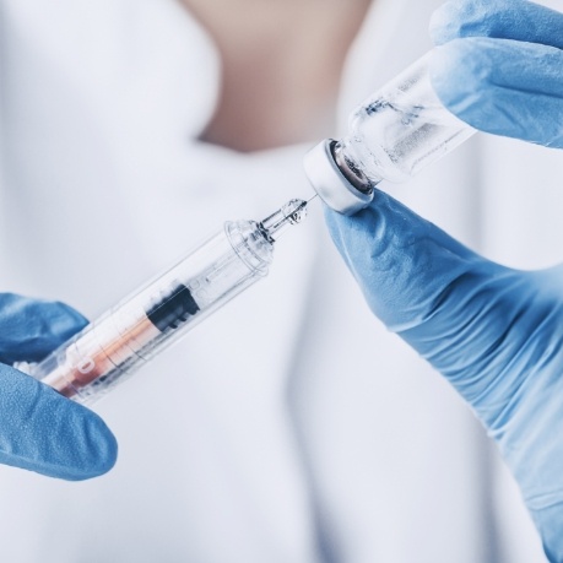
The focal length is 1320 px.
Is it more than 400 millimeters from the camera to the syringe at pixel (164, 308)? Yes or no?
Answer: no
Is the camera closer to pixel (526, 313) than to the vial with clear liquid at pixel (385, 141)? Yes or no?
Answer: no
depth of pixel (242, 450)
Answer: about 30.0 centimeters
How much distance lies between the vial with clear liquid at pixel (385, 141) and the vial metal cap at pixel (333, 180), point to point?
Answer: about 1.1 centimeters
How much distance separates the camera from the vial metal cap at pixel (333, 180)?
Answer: about 23.0 centimeters
